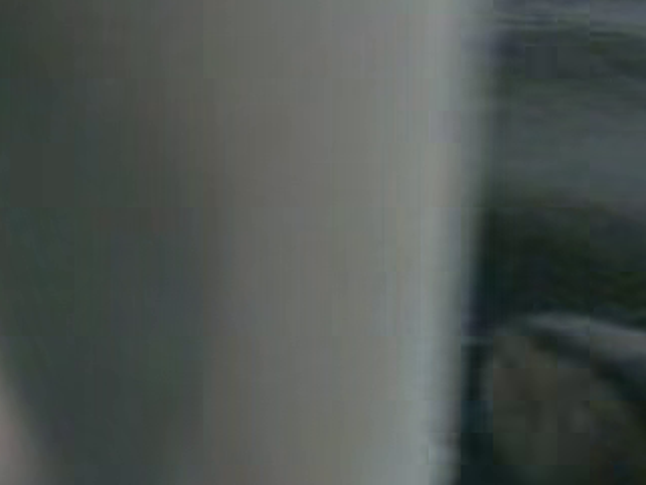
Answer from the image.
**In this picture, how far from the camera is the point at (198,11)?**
Depth: 7.4 centimeters.

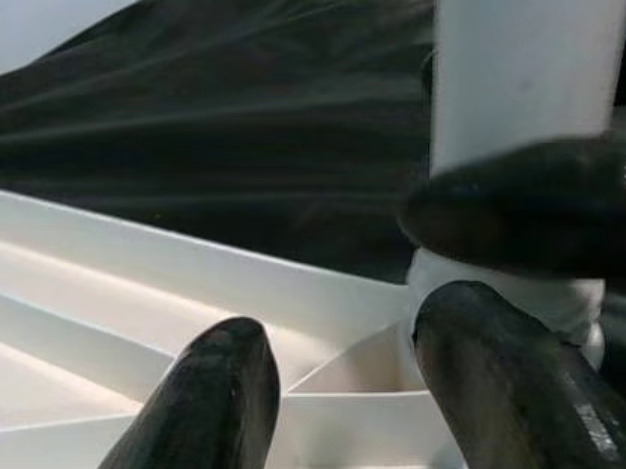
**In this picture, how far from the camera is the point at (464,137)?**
Depth: 12.7 centimeters.

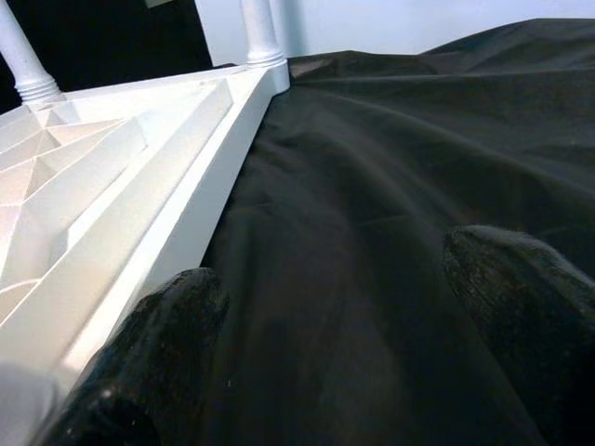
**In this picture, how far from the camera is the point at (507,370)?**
Depth: 7.7 centimeters.

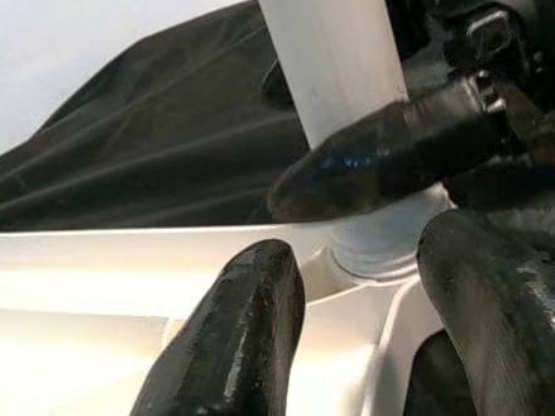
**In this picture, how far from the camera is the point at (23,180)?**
Depth: 42.9 centimeters.

